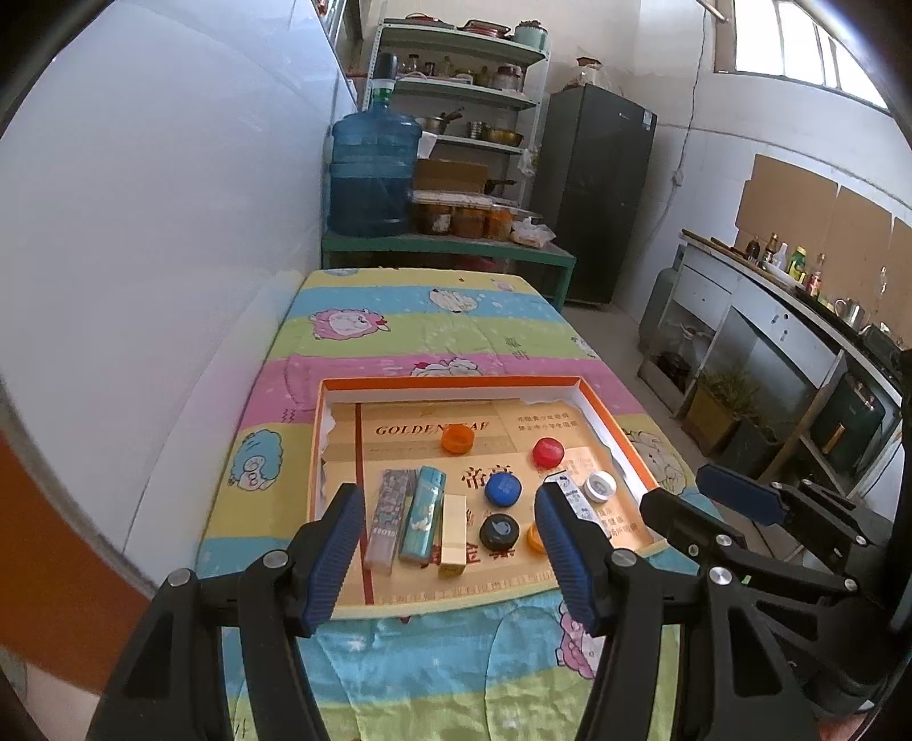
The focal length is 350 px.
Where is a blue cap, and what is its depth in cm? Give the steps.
Pixel: (501, 487)
Endpoints: (487, 481), (519, 497)
Size in the image = sqrt((519 - 487)^2 + (497 - 481)^2) = 36 px
Actual size: about 3.0 cm
Depth = focal length * actual size / size in the image = 350 * 3.0 / 36 = 29.2 cm
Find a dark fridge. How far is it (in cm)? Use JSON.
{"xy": [597, 145], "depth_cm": 149.6}
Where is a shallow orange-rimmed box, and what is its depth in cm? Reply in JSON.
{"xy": [371, 426], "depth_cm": 33.7}
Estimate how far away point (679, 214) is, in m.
1.607
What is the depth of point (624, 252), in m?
2.003
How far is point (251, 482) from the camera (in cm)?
26.2
